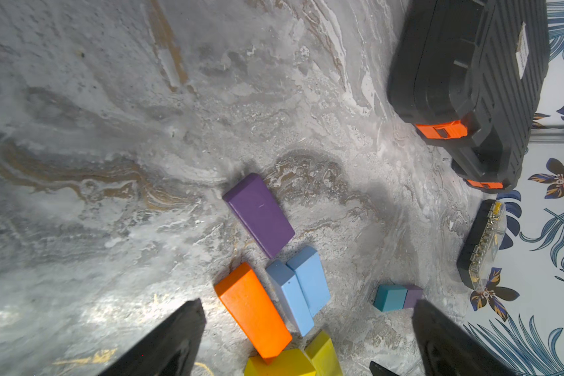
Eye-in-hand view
How far is it from the fingertips to the teal block at 391,294? In millimetres, please. Format: JSON
Answer: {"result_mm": 260}
How far is it from the fingertips to the orange block at 241,292? In millimetres, please. Format: JSON
Answer: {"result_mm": 90}
How far is it from the fingertips to the purple block at 250,200? In millimetres, please. Format: JSON
Answer: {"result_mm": 87}
